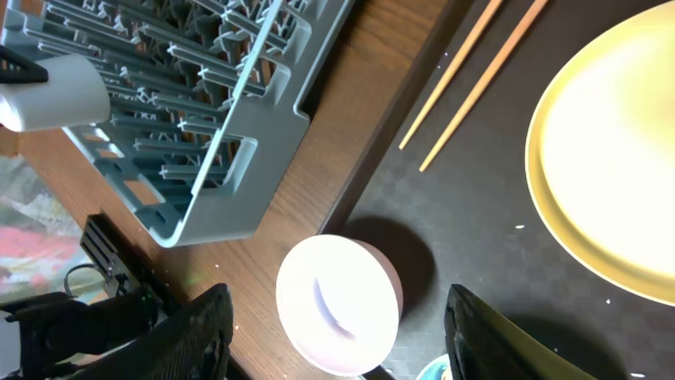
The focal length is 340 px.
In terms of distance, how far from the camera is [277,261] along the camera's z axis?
37.9cm

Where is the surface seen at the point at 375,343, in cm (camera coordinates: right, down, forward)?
(3.5, 13.0, 28.5)

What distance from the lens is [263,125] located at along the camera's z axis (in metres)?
0.306

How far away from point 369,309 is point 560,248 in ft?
0.533

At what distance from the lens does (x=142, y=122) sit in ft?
1.428

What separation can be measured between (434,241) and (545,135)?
0.117 m

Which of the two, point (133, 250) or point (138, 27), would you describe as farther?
point (133, 250)

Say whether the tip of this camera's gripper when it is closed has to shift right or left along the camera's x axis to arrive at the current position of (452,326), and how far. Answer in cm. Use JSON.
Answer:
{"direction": "right", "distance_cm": 2.9}

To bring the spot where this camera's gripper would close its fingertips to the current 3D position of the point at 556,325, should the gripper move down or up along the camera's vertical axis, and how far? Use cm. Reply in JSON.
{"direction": "down", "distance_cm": 6.6}

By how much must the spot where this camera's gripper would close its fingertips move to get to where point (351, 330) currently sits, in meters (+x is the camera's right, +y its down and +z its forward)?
(0.017, 0.102, 0.233)

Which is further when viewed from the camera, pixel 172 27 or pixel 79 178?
pixel 79 178

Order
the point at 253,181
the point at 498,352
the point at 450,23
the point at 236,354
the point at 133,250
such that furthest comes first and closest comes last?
the point at 133,250 > the point at 236,354 > the point at 253,181 > the point at 450,23 > the point at 498,352

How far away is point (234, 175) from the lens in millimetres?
324

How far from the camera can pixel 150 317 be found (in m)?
0.446

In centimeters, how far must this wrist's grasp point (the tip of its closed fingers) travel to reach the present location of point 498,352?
4.4

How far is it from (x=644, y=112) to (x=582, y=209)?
7.2 centimetres

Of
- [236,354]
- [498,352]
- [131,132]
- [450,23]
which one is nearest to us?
[498,352]

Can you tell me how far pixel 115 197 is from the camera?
1.780 feet

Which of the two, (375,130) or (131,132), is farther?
(131,132)

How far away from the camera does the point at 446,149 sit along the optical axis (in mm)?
286

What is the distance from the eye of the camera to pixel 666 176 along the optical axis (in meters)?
0.216

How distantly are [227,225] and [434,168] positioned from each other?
21.1cm

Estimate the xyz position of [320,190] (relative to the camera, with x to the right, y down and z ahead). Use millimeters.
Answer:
(-14, 2, 349)

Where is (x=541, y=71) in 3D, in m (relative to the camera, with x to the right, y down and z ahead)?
(0.153, -0.087, 0.251)

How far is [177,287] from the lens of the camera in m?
0.468

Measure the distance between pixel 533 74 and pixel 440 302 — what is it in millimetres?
195

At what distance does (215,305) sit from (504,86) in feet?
0.865
